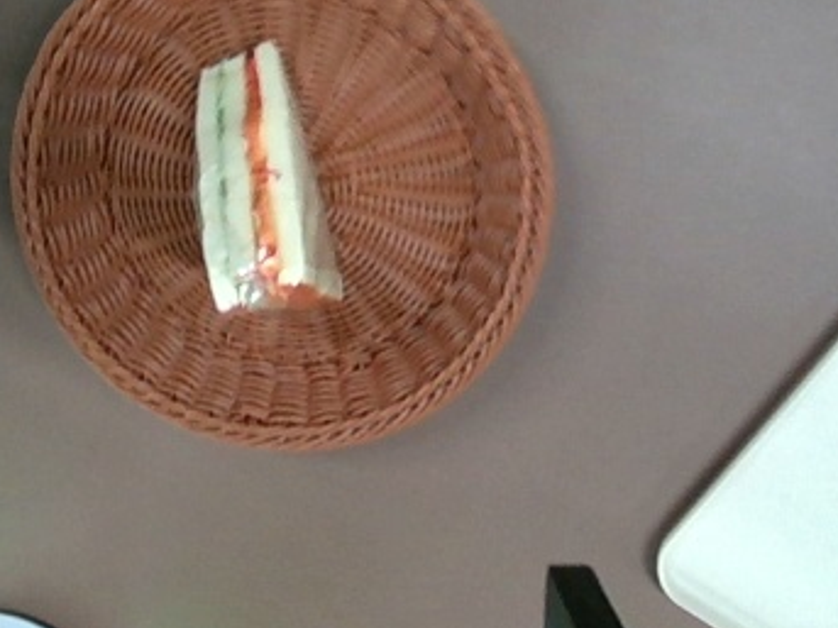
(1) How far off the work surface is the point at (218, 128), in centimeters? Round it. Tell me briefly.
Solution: It's 6 centimetres up.
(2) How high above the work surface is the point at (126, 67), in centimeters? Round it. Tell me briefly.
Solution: It's 2 centimetres up.
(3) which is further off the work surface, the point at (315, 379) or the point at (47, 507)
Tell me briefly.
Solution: The point at (315, 379) is higher.
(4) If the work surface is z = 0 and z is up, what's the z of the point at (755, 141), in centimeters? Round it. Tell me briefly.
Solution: Its height is 0 centimetres.
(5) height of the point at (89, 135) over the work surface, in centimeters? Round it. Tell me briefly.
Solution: Its height is 2 centimetres.
